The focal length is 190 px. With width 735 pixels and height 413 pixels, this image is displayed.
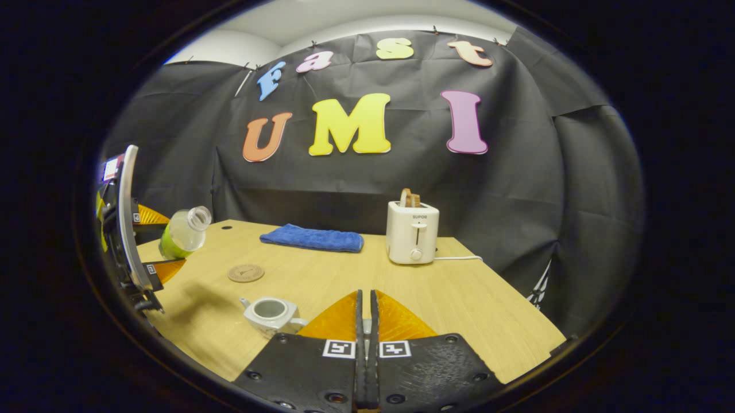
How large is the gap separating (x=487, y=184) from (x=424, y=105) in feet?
1.36

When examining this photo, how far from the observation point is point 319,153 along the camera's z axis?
2.323 ft

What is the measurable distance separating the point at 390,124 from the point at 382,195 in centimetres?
31.8

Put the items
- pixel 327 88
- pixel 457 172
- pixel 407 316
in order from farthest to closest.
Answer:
pixel 327 88 > pixel 457 172 > pixel 407 316

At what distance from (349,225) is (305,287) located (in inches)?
16.40

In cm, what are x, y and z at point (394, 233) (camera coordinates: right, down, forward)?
(6.3, 6.4, 45.9)

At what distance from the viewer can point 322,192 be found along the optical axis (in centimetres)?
71.6

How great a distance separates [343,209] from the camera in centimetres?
71.3

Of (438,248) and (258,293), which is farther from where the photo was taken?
(438,248)

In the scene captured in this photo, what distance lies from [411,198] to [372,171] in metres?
0.22

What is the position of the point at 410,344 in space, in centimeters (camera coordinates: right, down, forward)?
(1.9, 7.1, 6.3)

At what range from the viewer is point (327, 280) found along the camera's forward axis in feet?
1.19

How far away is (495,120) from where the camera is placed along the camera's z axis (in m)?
0.49

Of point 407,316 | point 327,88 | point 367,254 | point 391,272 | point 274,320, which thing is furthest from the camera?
point 327,88

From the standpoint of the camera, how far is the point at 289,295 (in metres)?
0.29

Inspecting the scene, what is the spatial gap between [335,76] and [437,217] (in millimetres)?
870

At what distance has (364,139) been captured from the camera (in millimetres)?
657

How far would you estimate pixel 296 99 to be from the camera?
0.71 meters

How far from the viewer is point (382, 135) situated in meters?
0.64

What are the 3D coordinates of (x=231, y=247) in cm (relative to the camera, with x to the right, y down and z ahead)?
(-44.8, 13.3, 45.8)

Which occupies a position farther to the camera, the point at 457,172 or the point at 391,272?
the point at 457,172

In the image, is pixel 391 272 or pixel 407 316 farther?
pixel 391 272

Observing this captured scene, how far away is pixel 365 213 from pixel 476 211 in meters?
0.43
